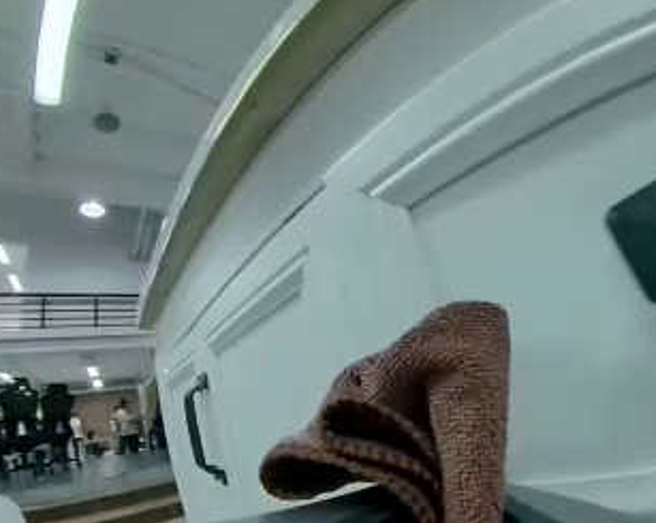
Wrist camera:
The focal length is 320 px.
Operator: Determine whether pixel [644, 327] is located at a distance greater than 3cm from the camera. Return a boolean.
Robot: True
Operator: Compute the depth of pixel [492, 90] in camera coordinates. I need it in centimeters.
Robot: 11.1
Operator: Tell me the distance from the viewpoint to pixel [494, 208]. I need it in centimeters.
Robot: 11.2
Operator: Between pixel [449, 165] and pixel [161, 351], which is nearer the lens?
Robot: pixel [449, 165]
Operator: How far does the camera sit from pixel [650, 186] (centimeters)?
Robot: 5.6
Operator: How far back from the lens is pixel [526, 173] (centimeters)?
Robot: 10.3
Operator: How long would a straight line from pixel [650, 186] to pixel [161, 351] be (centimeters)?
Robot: 72.7
